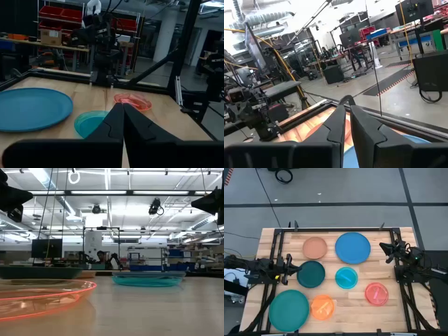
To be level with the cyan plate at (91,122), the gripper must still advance 28.0 centimeters.
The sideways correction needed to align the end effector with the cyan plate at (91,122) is 6.8 centimeters left.
